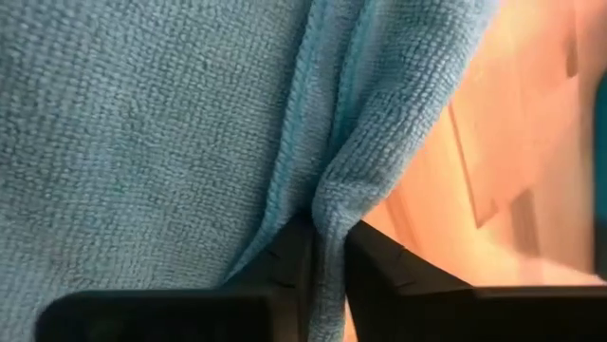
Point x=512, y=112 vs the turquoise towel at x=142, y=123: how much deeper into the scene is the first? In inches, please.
2.3
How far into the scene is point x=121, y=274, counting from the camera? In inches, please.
3.7
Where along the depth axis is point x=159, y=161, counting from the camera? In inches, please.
3.6
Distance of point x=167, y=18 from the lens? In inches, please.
3.3
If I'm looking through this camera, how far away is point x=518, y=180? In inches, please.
6.3
